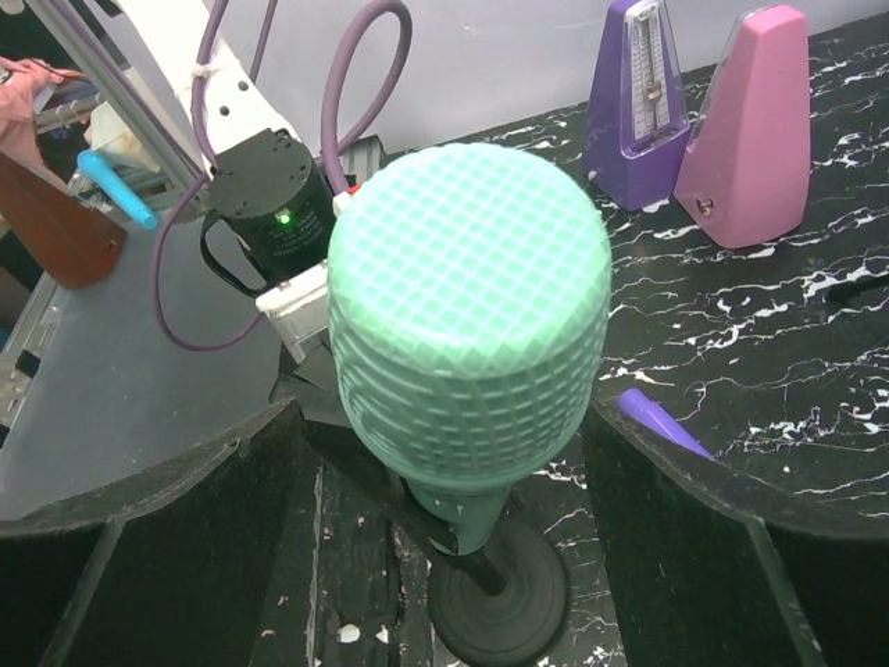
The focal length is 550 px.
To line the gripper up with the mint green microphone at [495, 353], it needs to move 0.9 centimeters to the right.
